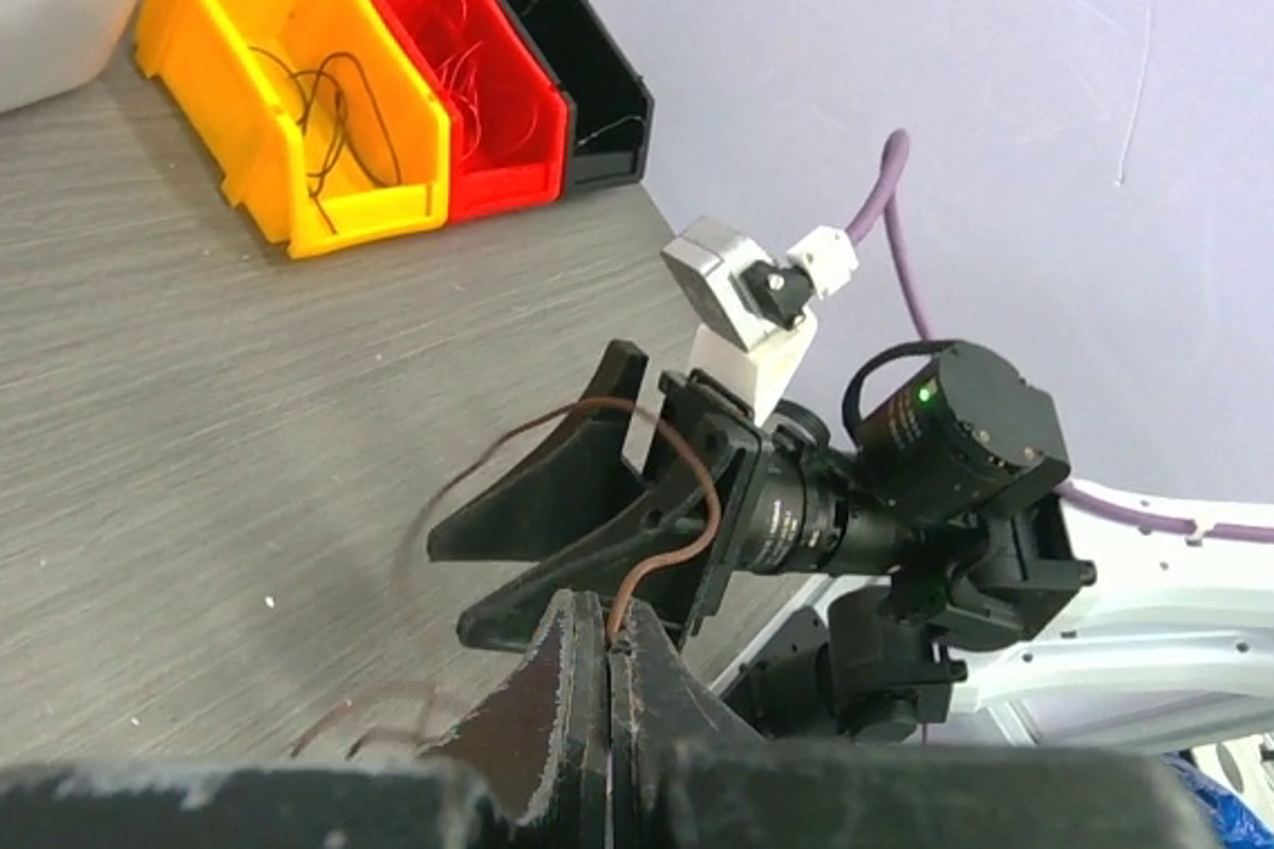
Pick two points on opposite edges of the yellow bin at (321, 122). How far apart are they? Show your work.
Actual size ≈ 12.8 cm
Opposite edges: (214, 151), (390, 35)
Apparent size = √((390 − 214)² + (151 − 35)²) = 211 px
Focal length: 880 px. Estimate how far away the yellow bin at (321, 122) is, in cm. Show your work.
Depth = focal length × actual size / apparent size = 880 × 12.8 / 211 = 53.4 cm
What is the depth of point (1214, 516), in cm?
40.0
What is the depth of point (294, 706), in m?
0.41
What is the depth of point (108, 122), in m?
0.47
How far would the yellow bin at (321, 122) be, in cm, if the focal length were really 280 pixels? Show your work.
Depth = focal length × actual size / apparent size = 280 × 12.8 / 211 = 17.0 cm
